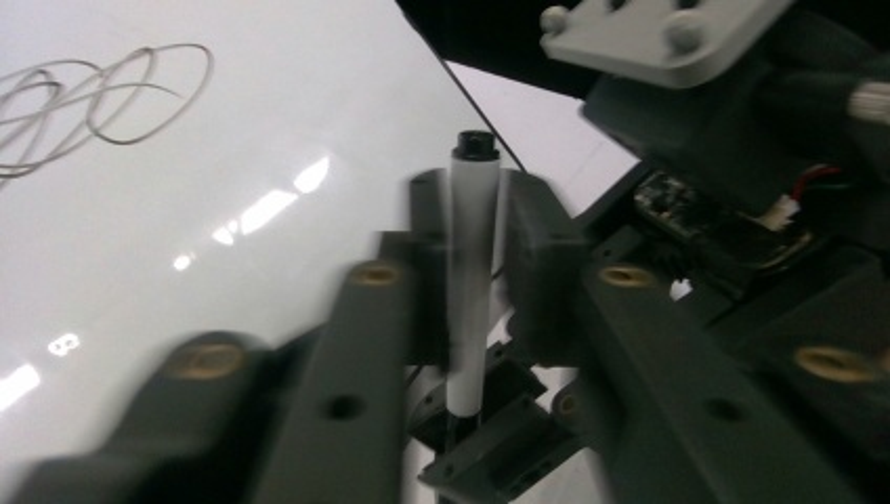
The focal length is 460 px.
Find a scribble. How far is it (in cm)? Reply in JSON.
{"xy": [45, 99], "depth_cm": 16.3}
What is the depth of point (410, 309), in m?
0.07
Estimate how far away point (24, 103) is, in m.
0.16
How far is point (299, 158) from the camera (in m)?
0.21
